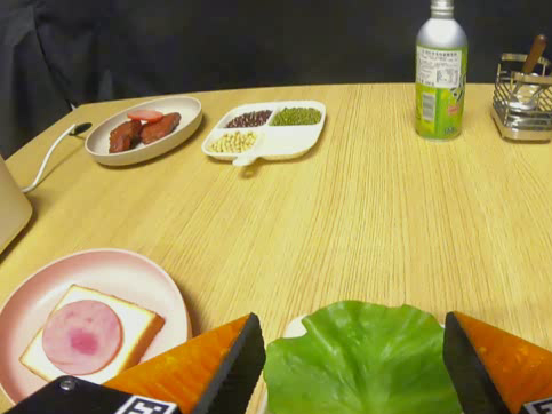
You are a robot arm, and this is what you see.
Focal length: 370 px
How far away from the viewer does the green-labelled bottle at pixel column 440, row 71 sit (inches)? 13.7 inches
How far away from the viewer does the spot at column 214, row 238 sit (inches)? 14.0 inches
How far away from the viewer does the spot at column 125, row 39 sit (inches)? 33.1 inches
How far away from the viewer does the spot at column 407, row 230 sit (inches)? 12.2 inches
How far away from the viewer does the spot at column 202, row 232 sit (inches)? 14.4 inches
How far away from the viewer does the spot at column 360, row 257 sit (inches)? 11.7 inches
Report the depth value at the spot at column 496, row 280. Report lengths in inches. 9.5 inches
